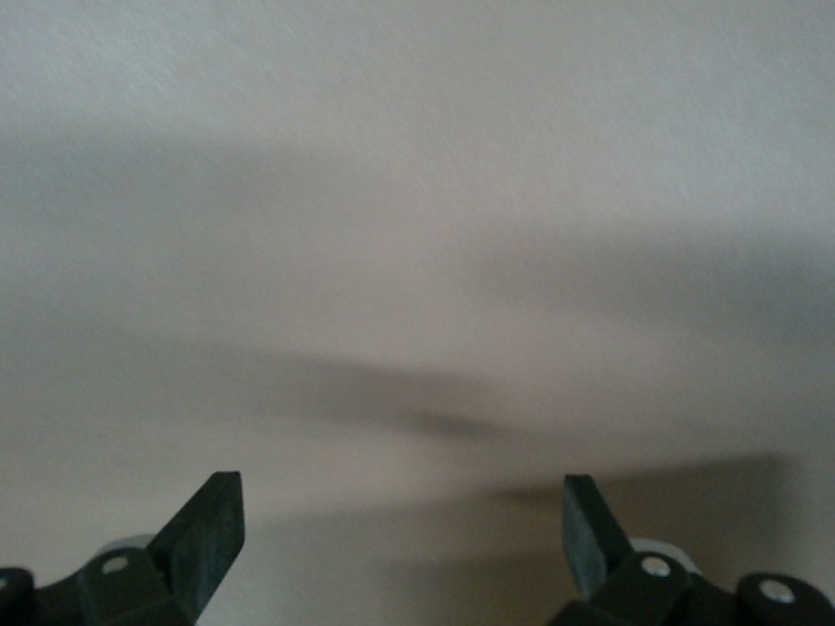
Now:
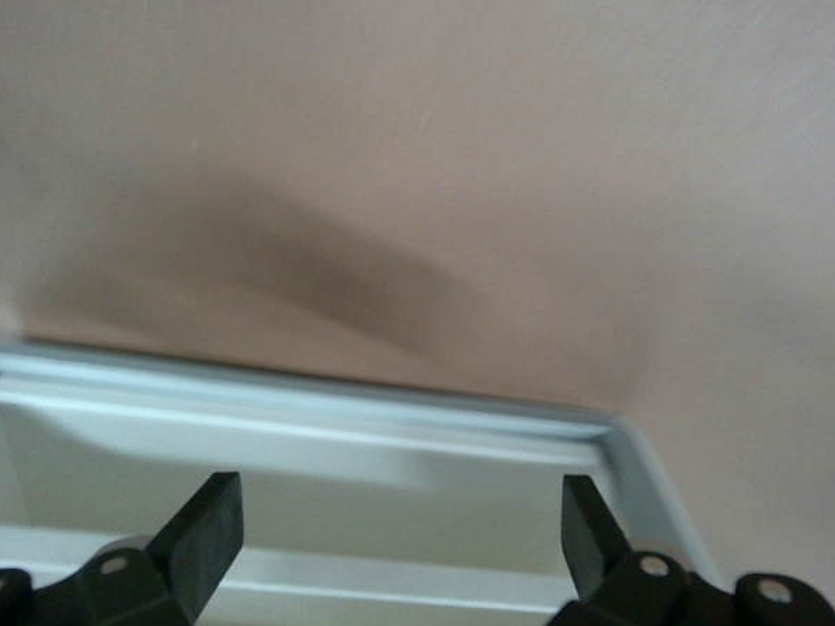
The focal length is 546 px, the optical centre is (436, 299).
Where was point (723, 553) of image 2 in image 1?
out of view
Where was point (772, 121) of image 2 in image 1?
out of view
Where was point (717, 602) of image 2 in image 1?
on the gripper
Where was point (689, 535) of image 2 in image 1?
out of view
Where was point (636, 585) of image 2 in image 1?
on the gripper
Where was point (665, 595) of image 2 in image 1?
on the gripper
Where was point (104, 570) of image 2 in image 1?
on the gripper
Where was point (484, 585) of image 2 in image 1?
out of view
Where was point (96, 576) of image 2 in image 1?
on the gripper
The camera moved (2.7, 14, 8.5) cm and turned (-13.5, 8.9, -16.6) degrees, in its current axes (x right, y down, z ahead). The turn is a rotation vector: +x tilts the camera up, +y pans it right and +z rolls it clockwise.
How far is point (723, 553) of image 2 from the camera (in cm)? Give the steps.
Match in image 1: out of view, so can't triangulate
Depth by eye ≈ 29.4 cm
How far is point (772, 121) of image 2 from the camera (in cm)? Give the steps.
Match in image 1: out of view, so can't triangulate
Depth by eye ≈ 18.6 cm
